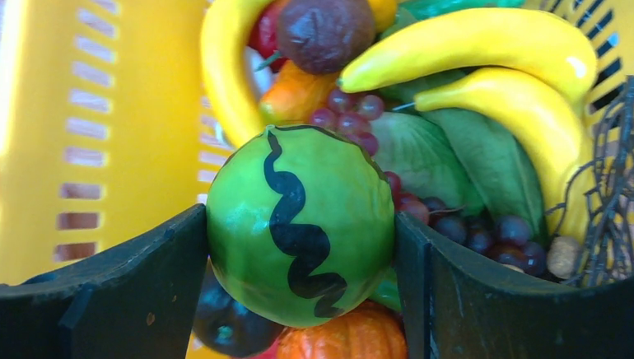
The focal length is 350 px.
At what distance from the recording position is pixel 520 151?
0.224 m

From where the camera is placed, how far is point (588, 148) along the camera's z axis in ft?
0.652

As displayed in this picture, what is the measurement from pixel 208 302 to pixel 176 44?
0.179 m

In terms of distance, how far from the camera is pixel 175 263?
10.9 centimetres

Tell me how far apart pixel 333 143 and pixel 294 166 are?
19 mm

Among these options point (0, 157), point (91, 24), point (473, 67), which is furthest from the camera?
point (473, 67)

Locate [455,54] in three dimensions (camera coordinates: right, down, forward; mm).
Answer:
(80, -72, 203)

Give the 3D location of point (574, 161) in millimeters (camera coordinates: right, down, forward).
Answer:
(146, -10, 199)

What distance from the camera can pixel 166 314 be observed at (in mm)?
104

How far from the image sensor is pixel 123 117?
20.8cm

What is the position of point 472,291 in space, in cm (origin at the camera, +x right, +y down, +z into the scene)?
(3.1, 2.2, 7.0)

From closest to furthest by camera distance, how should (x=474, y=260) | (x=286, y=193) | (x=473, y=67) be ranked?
1. (x=474, y=260)
2. (x=286, y=193)
3. (x=473, y=67)

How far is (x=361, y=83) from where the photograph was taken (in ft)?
0.700

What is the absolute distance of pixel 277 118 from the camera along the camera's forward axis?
0.786 feet

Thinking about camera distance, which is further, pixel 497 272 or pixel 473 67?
pixel 473 67

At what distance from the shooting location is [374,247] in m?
0.123

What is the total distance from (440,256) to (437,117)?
0.179m

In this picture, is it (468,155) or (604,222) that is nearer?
(604,222)

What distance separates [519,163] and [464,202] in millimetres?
43

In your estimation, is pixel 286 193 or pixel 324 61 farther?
pixel 324 61

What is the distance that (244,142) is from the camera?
0.819ft

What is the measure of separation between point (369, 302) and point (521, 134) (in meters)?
0.140

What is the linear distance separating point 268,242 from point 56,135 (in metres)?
0.135
